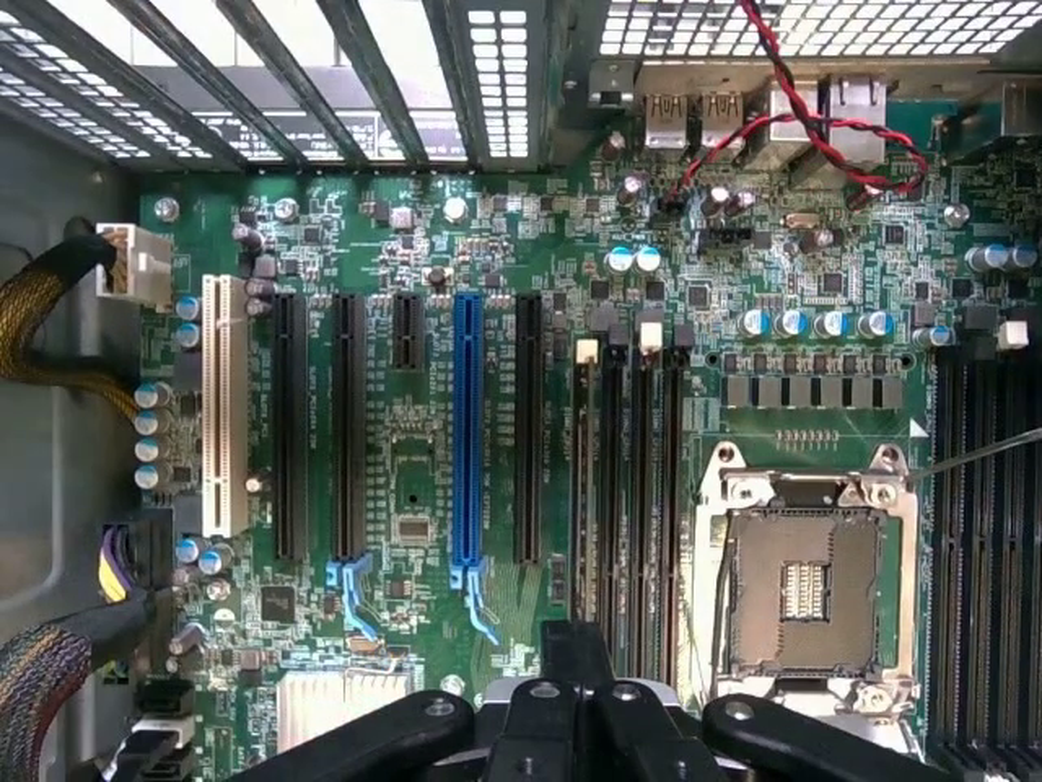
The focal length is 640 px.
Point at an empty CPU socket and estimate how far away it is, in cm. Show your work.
Pixel: (806, 588)
Opposite edges: (808, 512), (808, 673)
Size in the image = 673 - 512 = 161 px
Actual size ≈ 5.6 cm
Depth = focal length * actual size / size in the image = 640 * 5.6 / 161 = 22.3 cm
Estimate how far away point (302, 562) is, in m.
0.23
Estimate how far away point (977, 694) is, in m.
0.22
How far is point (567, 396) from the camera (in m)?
0.22
